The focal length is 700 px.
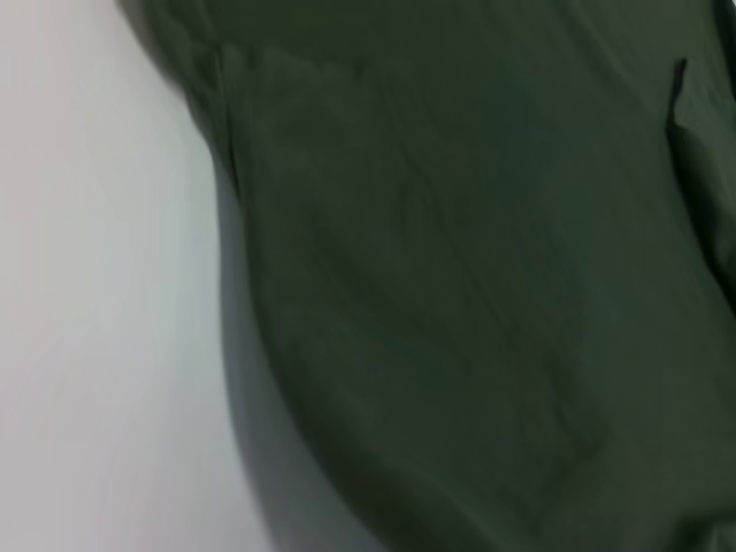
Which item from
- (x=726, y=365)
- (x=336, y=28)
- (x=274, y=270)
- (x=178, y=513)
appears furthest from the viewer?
(x=726, y=365)

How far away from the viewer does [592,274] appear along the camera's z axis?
33.9 centimetres

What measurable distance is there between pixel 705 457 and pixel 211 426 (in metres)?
0.265

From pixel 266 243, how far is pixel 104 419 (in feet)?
0.242

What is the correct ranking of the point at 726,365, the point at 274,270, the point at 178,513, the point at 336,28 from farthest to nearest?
the point at 726,365 → the point at 336,28 → the point at 274,270 → the point at 178,513

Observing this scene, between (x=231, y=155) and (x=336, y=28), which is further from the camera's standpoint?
(x=336, y=28)

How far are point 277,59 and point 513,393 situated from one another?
156mm

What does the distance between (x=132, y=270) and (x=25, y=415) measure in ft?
0.159

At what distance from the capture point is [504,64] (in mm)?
348

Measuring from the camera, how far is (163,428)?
0.633 feet

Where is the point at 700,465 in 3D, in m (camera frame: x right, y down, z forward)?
(0.167, 0.090, 0.347)

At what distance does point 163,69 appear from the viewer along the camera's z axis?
228 millimetres

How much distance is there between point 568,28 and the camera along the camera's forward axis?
1.308 feet

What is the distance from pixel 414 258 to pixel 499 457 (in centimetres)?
8.1

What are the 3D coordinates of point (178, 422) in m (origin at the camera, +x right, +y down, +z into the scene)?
(-0.050, 0.039, 0.196)

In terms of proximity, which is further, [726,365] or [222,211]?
[726,365]

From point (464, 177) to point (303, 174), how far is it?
88mm

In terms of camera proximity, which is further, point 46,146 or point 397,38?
point 397,38

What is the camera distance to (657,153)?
0.416 m

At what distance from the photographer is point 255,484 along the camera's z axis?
204mm

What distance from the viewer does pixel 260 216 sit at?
0.228 m

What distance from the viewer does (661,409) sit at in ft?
1.117

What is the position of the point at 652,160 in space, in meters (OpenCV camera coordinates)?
(0.170, -0.070, 0.410)
